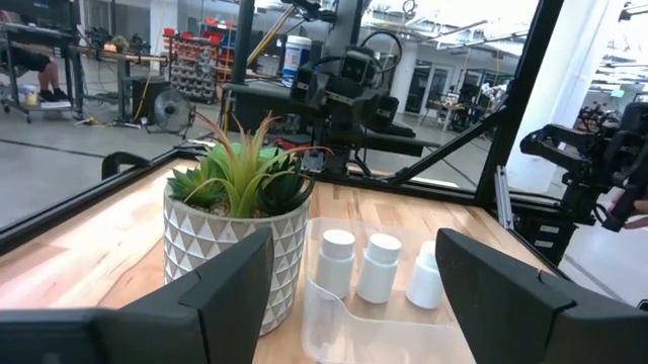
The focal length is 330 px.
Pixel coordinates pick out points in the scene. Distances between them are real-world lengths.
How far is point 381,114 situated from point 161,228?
0.395 meters

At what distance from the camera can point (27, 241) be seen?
38.7 centimetres

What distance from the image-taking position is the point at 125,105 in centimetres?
376.9

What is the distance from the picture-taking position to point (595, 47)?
3092 mm

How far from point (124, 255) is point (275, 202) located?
0.243m

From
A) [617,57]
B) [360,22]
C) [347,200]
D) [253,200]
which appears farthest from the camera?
[617,57]

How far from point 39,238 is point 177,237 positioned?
26.0 cm

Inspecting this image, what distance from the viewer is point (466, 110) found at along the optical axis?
4.313 metres

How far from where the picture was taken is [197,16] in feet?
12.925

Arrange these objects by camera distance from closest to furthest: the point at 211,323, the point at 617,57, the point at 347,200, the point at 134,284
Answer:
the point at 211,323 → the point at 134,284 → the point at 347,200 → the point at 617,57

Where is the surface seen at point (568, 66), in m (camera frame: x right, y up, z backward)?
(2.374, 1.173, -3.183)

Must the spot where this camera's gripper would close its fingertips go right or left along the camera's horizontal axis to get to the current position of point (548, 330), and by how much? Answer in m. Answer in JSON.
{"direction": "right", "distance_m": 0.031}

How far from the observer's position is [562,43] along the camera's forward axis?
3.134 meters

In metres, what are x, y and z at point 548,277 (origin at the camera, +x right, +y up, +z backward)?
(0.048, -0.020, -0.071)

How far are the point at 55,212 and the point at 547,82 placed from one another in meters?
3.965

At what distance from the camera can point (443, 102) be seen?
4.395 m

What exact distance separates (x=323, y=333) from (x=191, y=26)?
4.504 metres

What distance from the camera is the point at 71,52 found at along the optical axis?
11.335 feet

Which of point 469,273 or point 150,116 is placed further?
point 150,116

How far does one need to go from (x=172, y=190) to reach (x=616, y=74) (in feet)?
15.557

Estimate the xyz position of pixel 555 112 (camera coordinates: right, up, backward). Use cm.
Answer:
(234.6, 74.8, -333.1)

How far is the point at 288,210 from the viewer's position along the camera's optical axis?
29.3cm

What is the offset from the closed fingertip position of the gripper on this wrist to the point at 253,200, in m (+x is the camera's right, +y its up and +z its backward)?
(-0.070, 0.007, -0.158)

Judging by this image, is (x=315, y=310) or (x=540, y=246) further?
(x=540, y=246)

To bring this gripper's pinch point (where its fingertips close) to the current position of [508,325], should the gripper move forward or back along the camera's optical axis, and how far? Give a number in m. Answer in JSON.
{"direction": "back", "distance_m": 0.039}

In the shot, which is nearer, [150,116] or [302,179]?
[302,179]

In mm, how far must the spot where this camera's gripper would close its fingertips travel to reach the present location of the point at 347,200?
594
